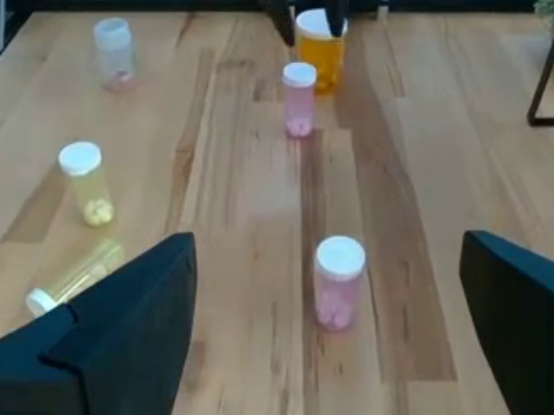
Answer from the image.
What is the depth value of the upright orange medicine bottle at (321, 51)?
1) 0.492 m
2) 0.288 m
1

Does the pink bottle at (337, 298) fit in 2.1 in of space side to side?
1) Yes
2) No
1

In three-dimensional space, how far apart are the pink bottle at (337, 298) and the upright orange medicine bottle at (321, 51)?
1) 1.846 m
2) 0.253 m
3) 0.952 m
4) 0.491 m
2

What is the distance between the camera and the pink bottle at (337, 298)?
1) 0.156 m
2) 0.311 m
2

